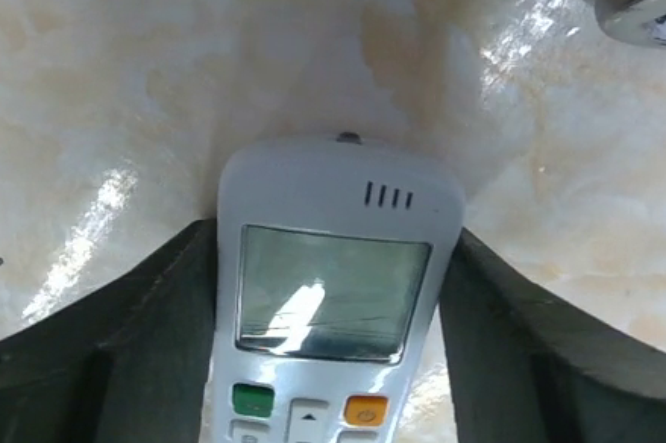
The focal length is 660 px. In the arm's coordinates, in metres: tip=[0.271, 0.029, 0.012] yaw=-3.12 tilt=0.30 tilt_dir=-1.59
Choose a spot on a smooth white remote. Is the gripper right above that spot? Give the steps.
Smooth white remote: at (343, 210)
Where the gripper would land: (324, 241)
Offset right in the picture ≈ 0.003 m
Offset up in the picture ≈ 0.022 m
Picture right, in the arm's axes = (cos(yaw), sin(yaw)) = (cos(-3.12), sin(-3.12)) = (-1.000, -0.022)
Picture up, in the arm's axes = (-sin(yaw), cos(yaw)) = (0.022, -1.000)
Move = offset right * picture right + offset up * picture up = 0.003 * (-1.000, -0.022) + 0.022 * (0.022, -1.000) = (-0.003, -0.022) m
Goal = tip + move = (0.271, 0.029) + (-0.003, -0.022) = (0.268, 0.007) m
Length of the move = sqrt((-0.003)^2 + (-0.022)^2) = 0.022 m
Lined up (within 0.02 m)? 0.022 >= 0.02, so no
